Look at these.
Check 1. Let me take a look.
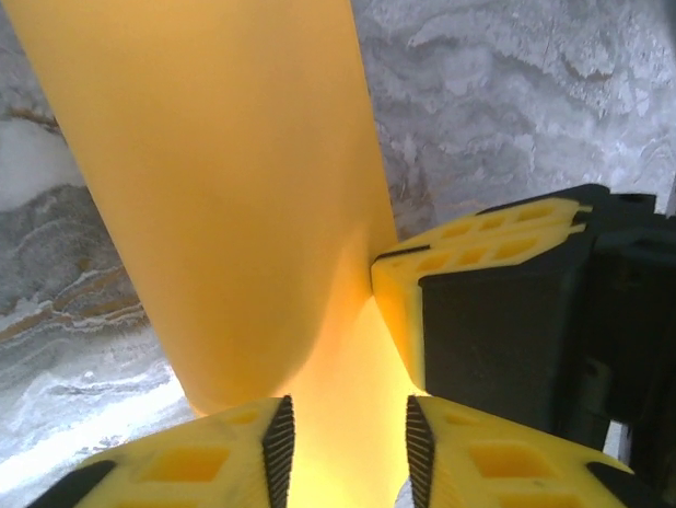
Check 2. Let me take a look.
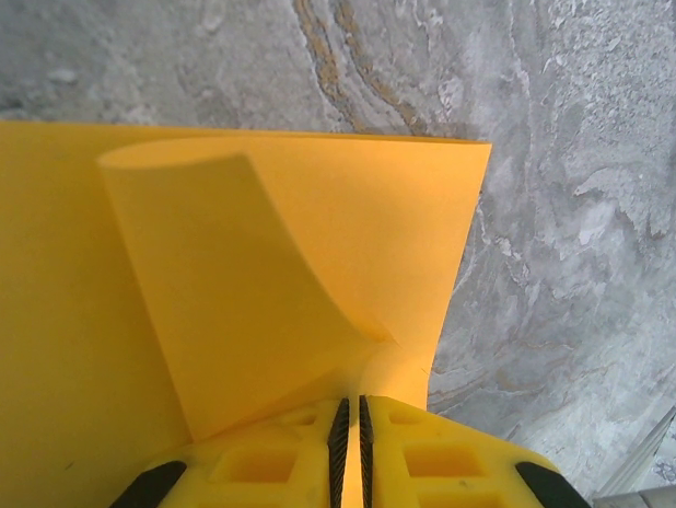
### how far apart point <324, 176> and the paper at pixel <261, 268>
Looks like 17 mm.

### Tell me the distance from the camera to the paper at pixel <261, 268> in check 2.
65 mm from the camera.

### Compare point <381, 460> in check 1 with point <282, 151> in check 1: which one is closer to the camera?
Point <282, 151> in check 1 is in front.

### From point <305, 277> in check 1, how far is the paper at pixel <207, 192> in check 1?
Just about 39 mm.

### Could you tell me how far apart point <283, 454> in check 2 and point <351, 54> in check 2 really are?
62 mm

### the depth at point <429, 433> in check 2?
Looks like 71 mm.

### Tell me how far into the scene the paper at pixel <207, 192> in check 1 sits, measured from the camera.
Close to 106 mm.

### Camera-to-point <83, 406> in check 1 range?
Around 109 mm.

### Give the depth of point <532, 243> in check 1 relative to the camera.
Estimated at 103 mm.

